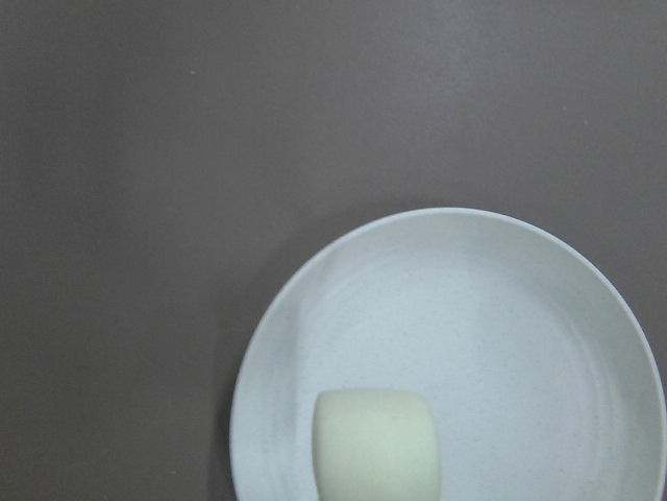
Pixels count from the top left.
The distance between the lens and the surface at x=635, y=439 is 23.5 centimetres.
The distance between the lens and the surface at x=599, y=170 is 27.5 centimetres.
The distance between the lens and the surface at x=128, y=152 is 25.2 centimetres.
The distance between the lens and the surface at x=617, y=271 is 26.6 centimetres.
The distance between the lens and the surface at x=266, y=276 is 24.7 centimetres.
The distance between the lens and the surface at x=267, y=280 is 24.7 centimetres.
